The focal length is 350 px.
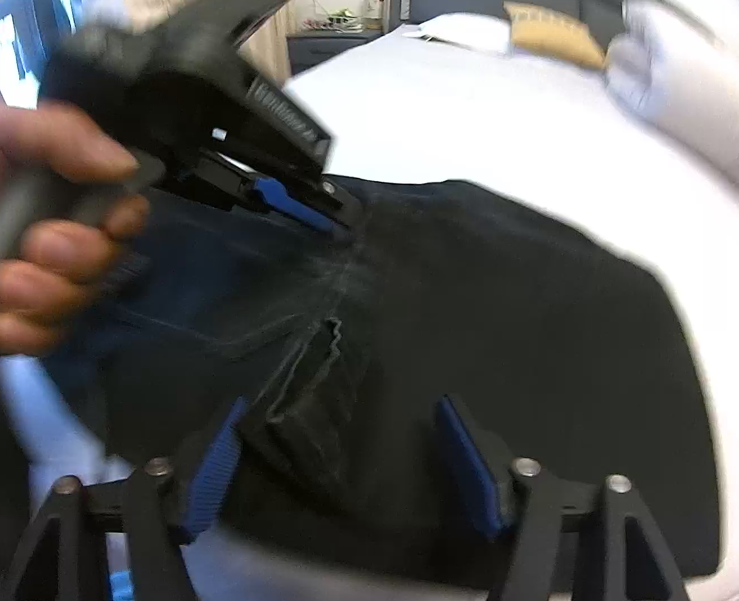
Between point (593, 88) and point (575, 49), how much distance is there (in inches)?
9.75

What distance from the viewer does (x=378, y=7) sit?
1.275 meters

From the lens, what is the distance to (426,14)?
1186mm

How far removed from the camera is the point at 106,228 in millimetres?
90

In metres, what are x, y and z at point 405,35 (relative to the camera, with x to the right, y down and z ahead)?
(0.149, -0.946, 0.985)

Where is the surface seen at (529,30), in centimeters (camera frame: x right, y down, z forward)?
(61.8, -99.0, 89.9)

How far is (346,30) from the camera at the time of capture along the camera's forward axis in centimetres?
132.7

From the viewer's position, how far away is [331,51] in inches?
52.67

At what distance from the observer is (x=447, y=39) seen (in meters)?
0.987

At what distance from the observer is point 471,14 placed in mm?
1061

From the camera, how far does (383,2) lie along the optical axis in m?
1.225
